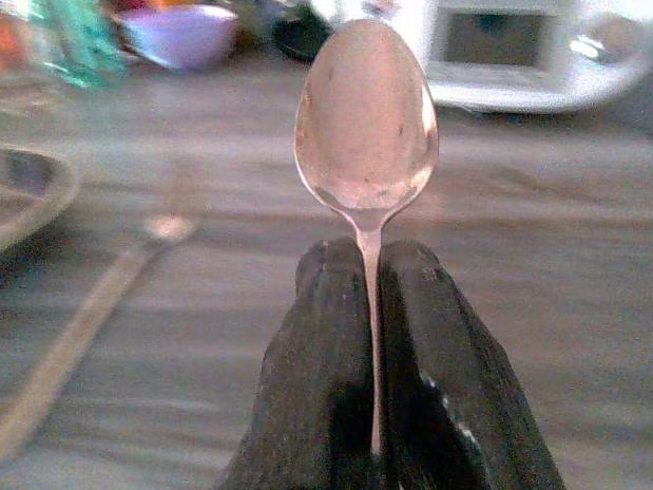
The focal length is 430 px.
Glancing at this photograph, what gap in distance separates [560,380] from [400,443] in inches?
4.99

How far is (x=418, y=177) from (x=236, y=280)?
12.5 cm

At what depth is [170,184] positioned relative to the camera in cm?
30.2

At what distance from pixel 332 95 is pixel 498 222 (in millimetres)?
170

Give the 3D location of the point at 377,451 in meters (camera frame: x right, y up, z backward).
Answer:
(0.008, -0.034, -0.070)

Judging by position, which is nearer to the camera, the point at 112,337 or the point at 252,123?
the point at 112,337

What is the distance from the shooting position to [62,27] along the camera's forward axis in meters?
0.465

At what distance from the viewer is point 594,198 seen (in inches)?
10.84

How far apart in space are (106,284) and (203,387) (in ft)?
0.289

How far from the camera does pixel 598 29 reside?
34.6 centimetres

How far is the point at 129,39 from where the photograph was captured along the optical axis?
54.5 centimetres

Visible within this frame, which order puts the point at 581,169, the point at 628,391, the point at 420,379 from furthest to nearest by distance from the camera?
1. the point at 581,169
2. the point at 628,391
3. the point at 420,379

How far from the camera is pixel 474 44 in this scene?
1.222 ft

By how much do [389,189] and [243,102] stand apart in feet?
1.204

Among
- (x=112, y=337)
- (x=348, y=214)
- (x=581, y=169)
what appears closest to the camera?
(x=348, y=214)

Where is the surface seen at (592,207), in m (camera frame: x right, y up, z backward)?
(0.167, 0.024, -0.266)

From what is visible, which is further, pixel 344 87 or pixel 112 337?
pixel 112 337

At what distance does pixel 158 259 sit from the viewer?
23.3 cm

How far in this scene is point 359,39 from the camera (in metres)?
0.123

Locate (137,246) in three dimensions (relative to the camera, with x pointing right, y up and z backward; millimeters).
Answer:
(-107, -1, -242)

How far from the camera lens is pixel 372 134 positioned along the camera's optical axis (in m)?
0.120

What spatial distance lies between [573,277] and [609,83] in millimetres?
222

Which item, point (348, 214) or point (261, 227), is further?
point (261, 227)
